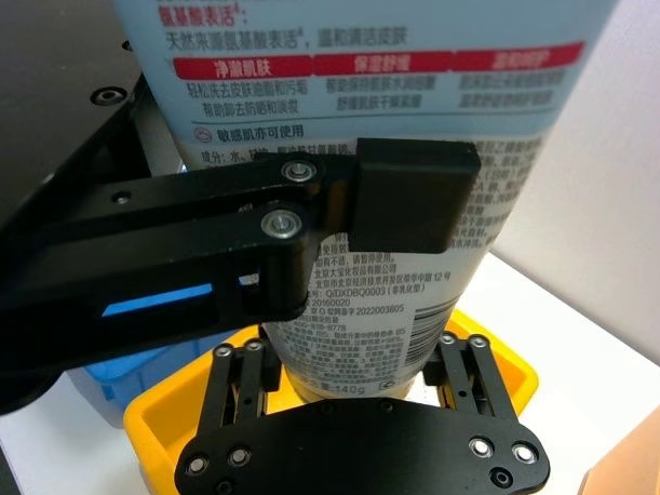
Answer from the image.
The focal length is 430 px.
Of point x=365, y=371 and point x=315, y=121, the one nearer the lens is point x=315, y=121.
As far as I can tell, point x=193, y=387 is 29 centimeters from the camera.
Measured from the camera, the farther of point x=539, y=246 and point x=631, y=148 is point x=539, y=246.
Between point x=365, y=371 and point x=494, y=121, the distance is 8 centimeters.
